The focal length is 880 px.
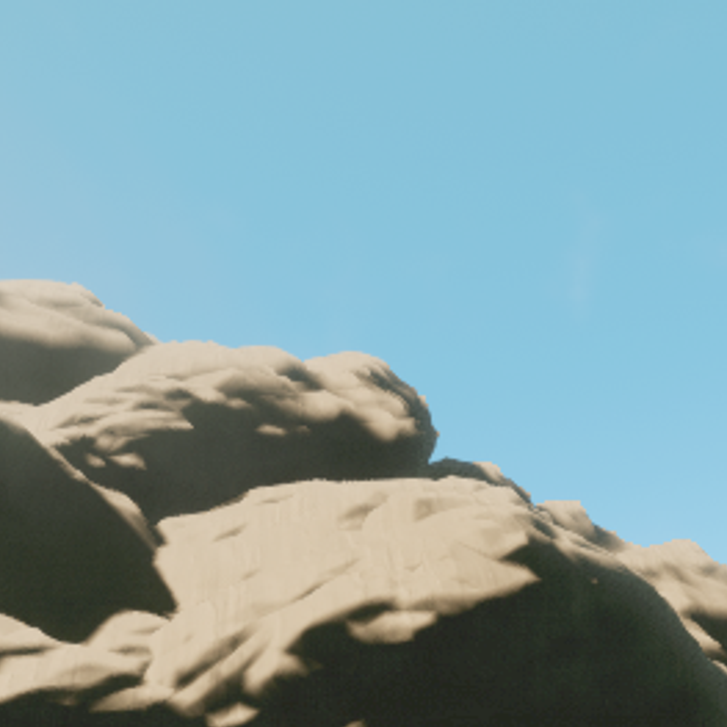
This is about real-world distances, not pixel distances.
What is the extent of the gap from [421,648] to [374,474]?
31.9 m

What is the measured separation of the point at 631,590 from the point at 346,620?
66.0 ft

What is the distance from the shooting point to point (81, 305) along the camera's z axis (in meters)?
89.3

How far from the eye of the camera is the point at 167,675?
43428 millimetres

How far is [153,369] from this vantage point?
75782 millimetres

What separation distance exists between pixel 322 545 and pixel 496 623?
12.0 meters

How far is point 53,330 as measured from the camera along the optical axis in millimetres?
82862

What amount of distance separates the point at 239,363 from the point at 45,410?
560 inches

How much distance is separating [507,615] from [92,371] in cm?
4973

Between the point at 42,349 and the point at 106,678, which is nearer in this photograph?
the point at 106,678

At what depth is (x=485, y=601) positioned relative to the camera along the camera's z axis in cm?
4511

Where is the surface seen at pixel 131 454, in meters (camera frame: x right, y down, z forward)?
(-14.50, 6.60, 62.32)

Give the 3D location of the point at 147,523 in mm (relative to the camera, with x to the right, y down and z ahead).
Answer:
(-12570, 10249, 56959)

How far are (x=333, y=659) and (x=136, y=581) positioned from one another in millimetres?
14924

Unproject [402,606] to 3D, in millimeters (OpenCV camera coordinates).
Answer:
(2018, 12540, 44332)

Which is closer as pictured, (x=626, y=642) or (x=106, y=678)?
(x=106, y=678)

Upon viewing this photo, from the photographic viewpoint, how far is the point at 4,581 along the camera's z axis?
51952 mm

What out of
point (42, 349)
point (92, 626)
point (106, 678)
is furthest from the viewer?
point (42, 349)

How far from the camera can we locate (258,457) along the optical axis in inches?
2690

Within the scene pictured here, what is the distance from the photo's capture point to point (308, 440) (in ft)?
232

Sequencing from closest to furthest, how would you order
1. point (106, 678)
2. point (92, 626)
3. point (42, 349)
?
point (106, 678) → point (92, 626) → point (42, 349)

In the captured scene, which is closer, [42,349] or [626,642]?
[626,642]

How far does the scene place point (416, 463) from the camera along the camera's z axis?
7915 centimetres
